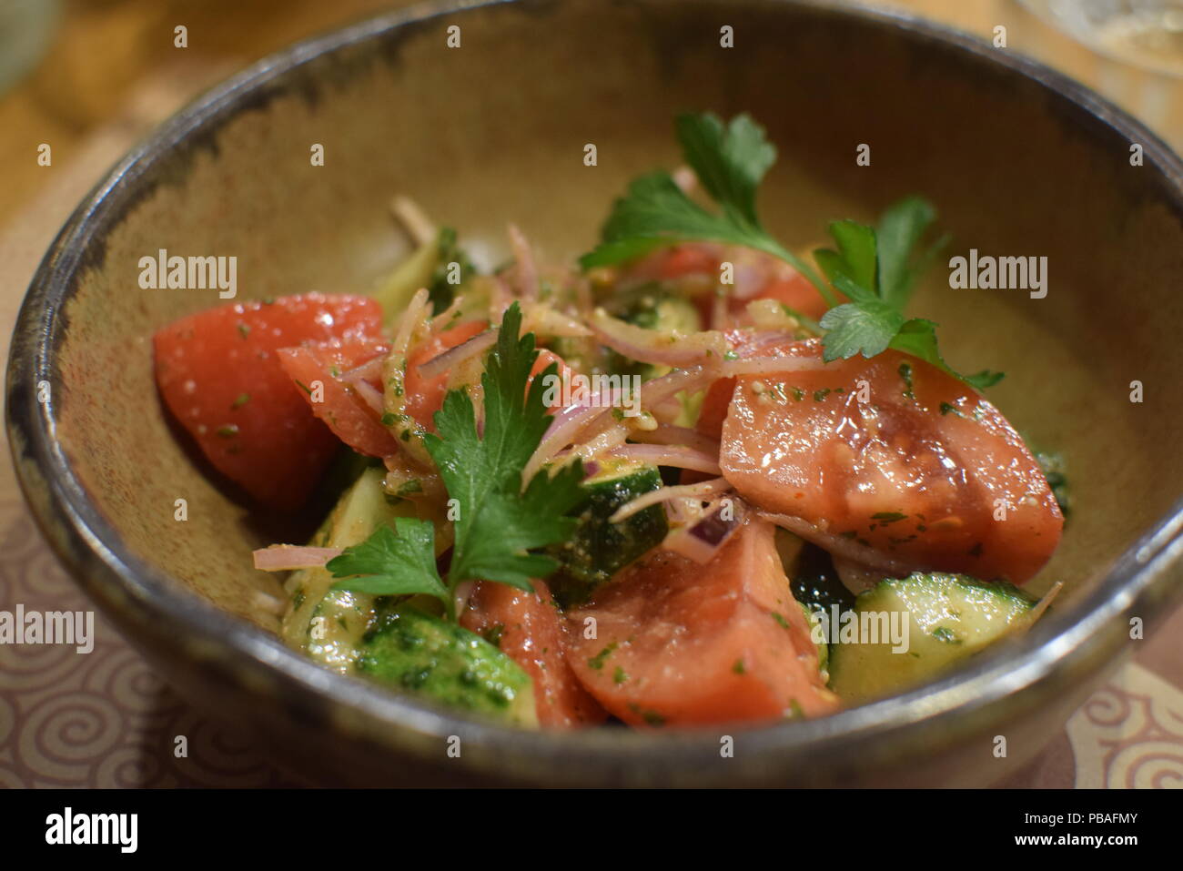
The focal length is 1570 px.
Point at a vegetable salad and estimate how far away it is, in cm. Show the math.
Location: (630, 461)
Edges: (182, 426), (1063, 490)
Size in pixels = √((1063 − 182)² + (490 − 426)²) = 883 px
Real size ≈ 11.3 cm
Depth = focal length × real size / size in pixels = 1570 × 11.3 / 883 = 20.1 cm
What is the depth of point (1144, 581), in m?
0.17
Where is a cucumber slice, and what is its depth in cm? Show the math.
Location: (929, 630)
Edges: (832, 670), (1018, 590)
Size in pixels = √((1018 − 832)² + (670 − 590)²) = 202 px
Real size ≈ 2.5 cm
Depth = focal length × real size / size in pixels = 1570 × 2.5 / 202 = 19.4 cm
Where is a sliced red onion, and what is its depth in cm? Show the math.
Location: (844, 546)
Edges: (760, 512), (922, 571)
Size in pixels = √((922 − 760)² + (571 − 512)²) = 172 px
Real size ≈ 2.2 cm
Depth = focal length × real size / size in pixels = 1570 × 2.2 / 172 = 20.1 cm
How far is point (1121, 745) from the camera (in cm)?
20.9
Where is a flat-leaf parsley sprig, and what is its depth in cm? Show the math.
Location: (740, 223)
Edges: (643, 177), (998, 375)
Size in pixels = √((998 − 643)² + (375 − 177)²) = 406 px
Real size ≈ 6.3 cm
Depth = focal length × real size / size in pixels = 1570 × 6.3 / 406 = 24.4 cm
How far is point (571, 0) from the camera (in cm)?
26.8
